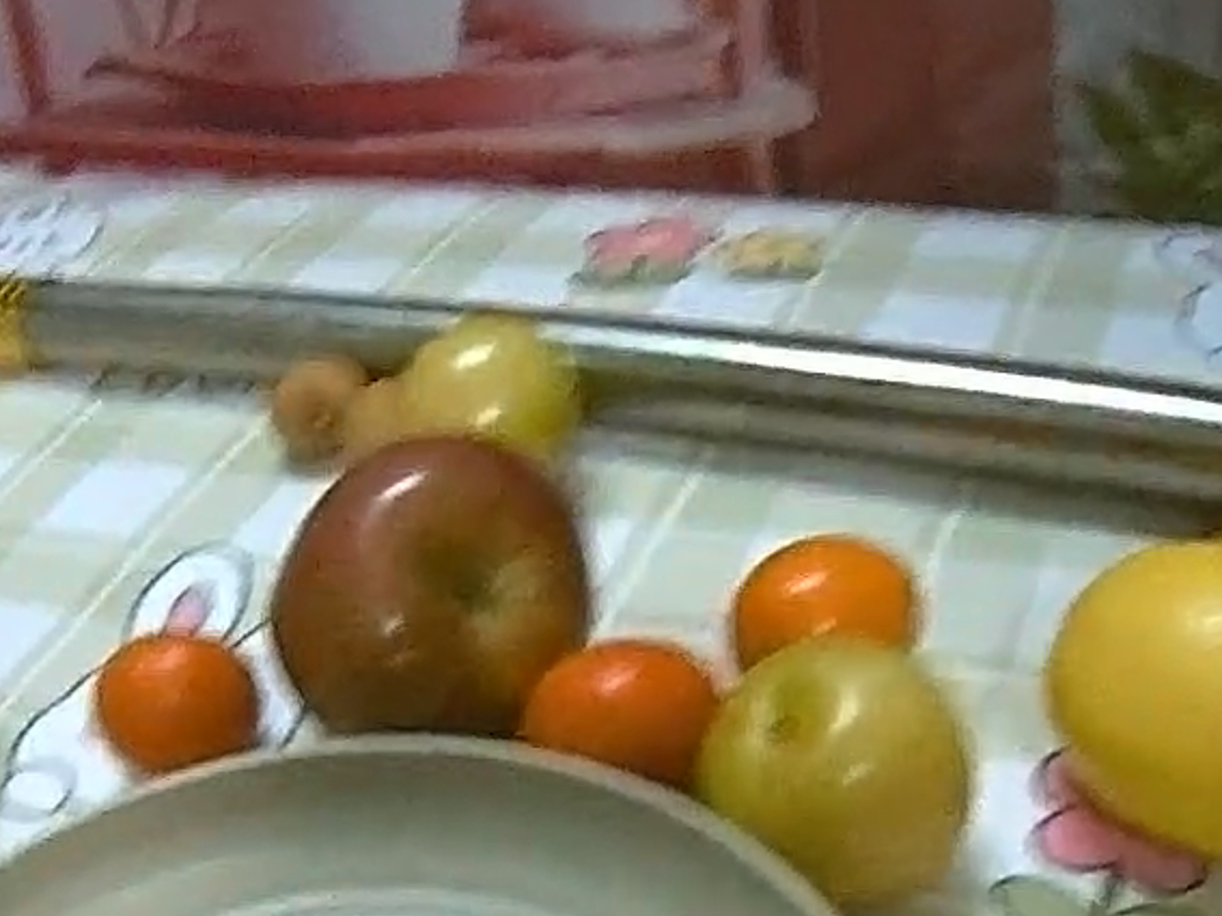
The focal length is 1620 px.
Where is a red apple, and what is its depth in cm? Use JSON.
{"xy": [432, 587], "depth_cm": 30.0}
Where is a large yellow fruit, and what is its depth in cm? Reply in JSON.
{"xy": [1210, 675], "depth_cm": 26.6}
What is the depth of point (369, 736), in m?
0.30
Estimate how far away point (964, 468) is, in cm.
38.7
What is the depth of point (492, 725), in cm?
30.7
